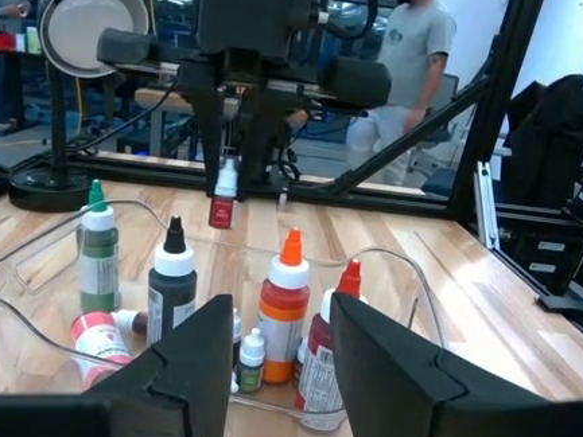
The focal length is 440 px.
Q: Give the fingertip-relative position of the pink-labelled bottle at pixel x=318, y=395, gripper frame. Answer in cm. A rough figure will do. Write numbers in words.
A: four centimetres right / fourteen centimetres down / fourteen centimetres forward
Q: After going 10 centimetres forward, am I still short of the green bottle at pixel x=97, y=230? Return a boolean.
A: true
Q: How far do I need to slide sideways to line up with the green bottle at pixel x=97, y=230 in cm? A rough figure will do. Write numbers in words.
A: thirteen centimetres left
Q: In the left-right direction, how far is the red cap at pixel x=352, y=277 from the fingers in cm? A rough figure will do. Write numbers in words.
A: five centimetres right
Q: The red cap at pixel x=352, y=277 is how far from the camera in cm? A rough figure will do. Write numbers in words.
A: twenty-seven centimetres
